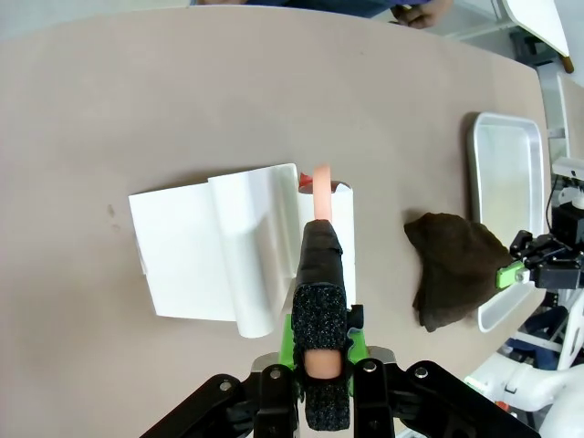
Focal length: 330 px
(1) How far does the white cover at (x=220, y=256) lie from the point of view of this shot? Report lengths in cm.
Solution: The white cover at (x=220, y=256) sits about 21.7 cm away.
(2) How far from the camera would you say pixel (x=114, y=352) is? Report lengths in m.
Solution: Estimated at 0.241 m.
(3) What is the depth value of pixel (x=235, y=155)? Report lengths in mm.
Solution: I'd estimate 277 mm.
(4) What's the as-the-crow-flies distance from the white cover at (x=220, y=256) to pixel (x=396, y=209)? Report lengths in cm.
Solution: Approximately 23.5 cm.
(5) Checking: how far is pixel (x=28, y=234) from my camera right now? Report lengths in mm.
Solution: It's 200 mm away.
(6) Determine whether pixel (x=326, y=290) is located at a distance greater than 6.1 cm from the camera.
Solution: yes
